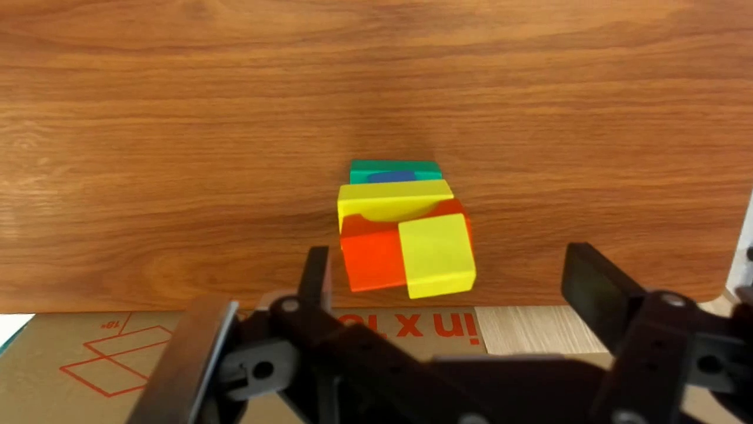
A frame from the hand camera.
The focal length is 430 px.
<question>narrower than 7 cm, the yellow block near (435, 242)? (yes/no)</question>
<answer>yes</answer>
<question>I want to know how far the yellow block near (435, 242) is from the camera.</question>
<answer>213 mm</answer>
